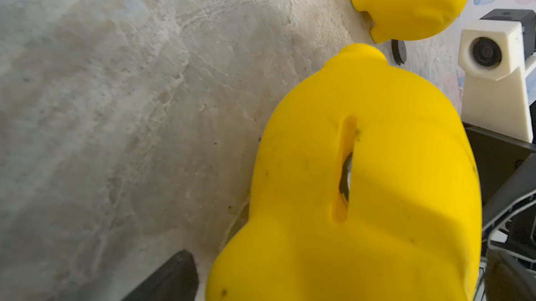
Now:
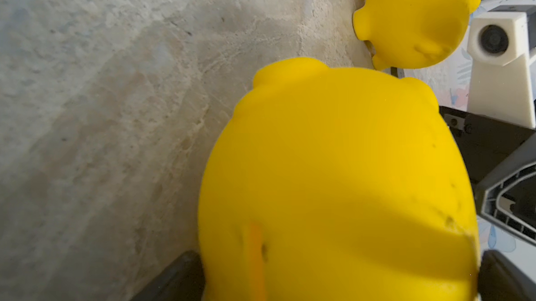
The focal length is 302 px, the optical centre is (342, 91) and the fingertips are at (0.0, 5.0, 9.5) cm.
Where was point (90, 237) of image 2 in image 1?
[58, 181]
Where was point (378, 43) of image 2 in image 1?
[376, 14]
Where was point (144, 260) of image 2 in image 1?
[120, 210]
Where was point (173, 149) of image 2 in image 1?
[149, 102]
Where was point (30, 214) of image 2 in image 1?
out of view
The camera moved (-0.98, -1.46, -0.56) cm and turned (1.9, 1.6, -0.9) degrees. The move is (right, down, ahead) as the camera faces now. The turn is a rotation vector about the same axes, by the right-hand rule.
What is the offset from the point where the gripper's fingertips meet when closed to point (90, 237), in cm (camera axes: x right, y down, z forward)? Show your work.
In image 1: (58, 181)
Lens distortion: small
Corrected for the turn = (58, 181) rotated by (-1.9, -1.6, 0.9) degrees = (37, 190)
Parallax in x = 37 - 90 = -53 px
Pixels from centre = 37 - 342 = -305 px
Depth = (focal length · move right - pixels from centre · move ahead) / parallax = (302 · (-0.98) - (-305) · (-0.56)) / (-53) = (-295.96 - 170.8) / (-53) = -466.76 / (-53) = 8.8 cm
Right of the camera ≈ -7.4 cm
Down from the camera ≈ 4.0 cm
Offset = (right, down, depth) - fingertips = (-7.4, 4.0, 8.8) - (0.0, 5.0, 9.5) = (-7.4, -1.0, -0.7) cm
Would the fingertips close on that exact spot? no
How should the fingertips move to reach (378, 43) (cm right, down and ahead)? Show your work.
In image 1: (376, 14)
Lens distortion: small, but non-square pixels can throw off triangulation
Depth ≈ 28.8 cm
Right of the camera ≈ 3.4 cm
Down from the camera ≈ -4.3 cm
Offset = (right, down, depth) - fingertips = (3.4, -4.3, 28.8) - (0.0, 5.0, 9.5) = (3.4, -9.3, 19.3) cm
Would the fingertips close on that exact spot? no
